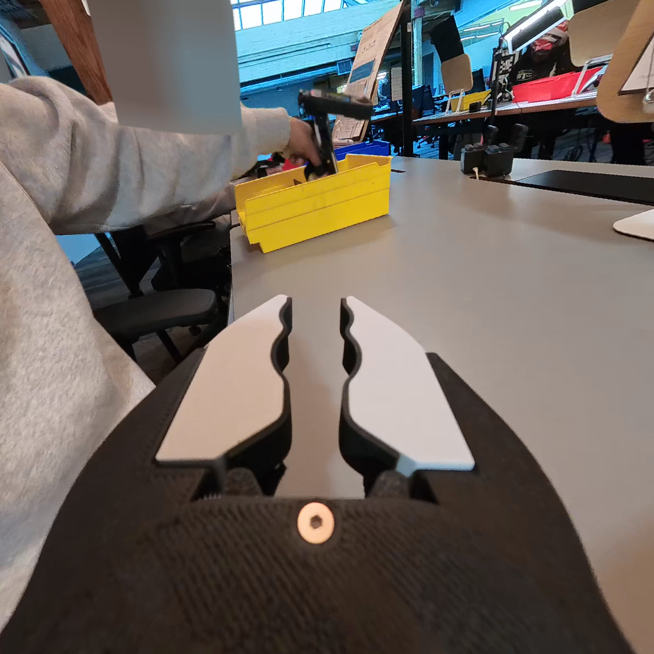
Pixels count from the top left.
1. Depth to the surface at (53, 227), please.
0.379 m.
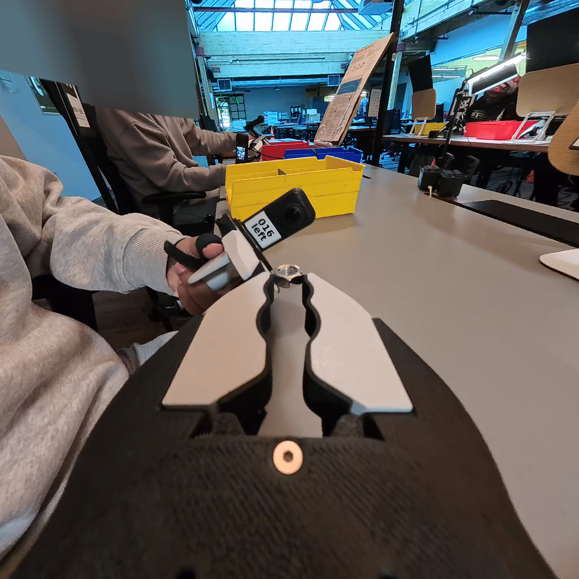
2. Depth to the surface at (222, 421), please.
0.060 m.
